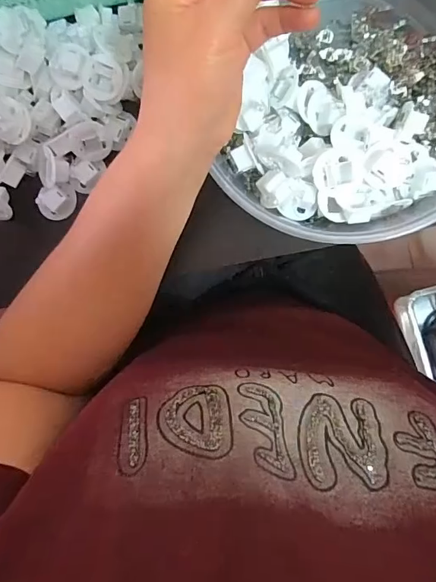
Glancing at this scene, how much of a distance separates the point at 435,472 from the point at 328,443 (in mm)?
51

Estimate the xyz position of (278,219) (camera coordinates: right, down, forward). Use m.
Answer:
(0.045, -0.054, 0.303)

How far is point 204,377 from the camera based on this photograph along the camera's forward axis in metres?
0.262

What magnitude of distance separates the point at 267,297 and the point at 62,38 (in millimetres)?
301

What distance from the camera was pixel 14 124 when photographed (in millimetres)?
310

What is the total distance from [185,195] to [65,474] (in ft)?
0.546

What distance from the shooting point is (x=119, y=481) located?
0.679 feet

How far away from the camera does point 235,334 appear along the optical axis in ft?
1.227

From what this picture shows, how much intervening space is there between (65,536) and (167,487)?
1.79 inches

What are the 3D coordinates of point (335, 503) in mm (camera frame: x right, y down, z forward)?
(56, 99, 209)

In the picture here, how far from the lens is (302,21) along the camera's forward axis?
22.0 centimetres

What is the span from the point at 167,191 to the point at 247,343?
0.556 feet

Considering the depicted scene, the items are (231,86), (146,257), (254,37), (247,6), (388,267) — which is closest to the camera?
(247,6)

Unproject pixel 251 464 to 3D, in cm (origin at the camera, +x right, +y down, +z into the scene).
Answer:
(1.6, 8.2, 21.2)

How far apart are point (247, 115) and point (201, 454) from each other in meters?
0.220

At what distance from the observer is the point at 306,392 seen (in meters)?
0.254

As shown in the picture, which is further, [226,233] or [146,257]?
[226,233]

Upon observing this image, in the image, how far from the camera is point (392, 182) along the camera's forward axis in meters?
0.286

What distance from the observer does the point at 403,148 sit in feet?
0.916

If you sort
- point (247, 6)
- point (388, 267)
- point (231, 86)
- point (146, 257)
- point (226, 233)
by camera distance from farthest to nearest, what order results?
point (388, 267) > point (226, 233) > point (146, 257) > point (231, 86) > point (247, 6)

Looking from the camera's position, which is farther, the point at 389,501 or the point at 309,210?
the point at 309,210

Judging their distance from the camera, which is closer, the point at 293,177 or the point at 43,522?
the point at 43,522

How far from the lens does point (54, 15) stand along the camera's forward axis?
31.5 cm
